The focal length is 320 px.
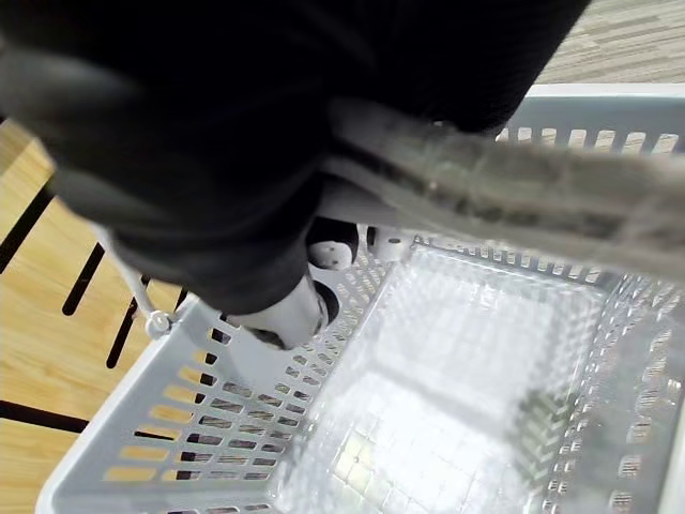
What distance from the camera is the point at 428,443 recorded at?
28.4cm

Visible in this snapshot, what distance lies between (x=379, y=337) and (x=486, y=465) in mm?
142

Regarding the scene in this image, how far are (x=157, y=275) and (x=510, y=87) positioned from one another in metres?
0.086

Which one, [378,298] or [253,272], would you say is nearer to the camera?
[253,272]

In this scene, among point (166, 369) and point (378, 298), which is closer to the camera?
point (166, 369)

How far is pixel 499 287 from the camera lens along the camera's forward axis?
32.1 centimetres

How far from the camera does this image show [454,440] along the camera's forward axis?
0.277 m

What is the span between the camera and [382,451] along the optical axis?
0.975 feet

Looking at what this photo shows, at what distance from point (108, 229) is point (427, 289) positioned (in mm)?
325

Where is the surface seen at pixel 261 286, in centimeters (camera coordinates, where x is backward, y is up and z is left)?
(-7.6, -0.4, 1.7)

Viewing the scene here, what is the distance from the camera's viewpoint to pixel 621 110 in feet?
0.528

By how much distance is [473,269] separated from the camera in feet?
1.097

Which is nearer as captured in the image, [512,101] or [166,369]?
[512,101]

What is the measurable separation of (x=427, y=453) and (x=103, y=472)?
244 mm

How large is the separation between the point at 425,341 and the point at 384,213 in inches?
10.93

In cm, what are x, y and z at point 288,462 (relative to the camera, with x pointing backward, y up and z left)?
(-33.1, -19.9, 4.7)

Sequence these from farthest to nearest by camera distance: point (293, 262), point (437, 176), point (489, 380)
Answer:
point (489, 380) > point (293, 262) > point (437, 176)

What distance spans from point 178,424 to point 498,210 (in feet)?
0.833

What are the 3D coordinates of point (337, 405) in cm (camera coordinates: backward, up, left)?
(-33.0, -14.0, -0.3)

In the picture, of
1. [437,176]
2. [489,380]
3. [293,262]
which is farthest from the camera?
[489,380]

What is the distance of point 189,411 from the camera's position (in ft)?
0.762

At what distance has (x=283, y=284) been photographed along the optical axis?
0.265 ft

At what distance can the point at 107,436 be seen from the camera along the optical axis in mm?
198
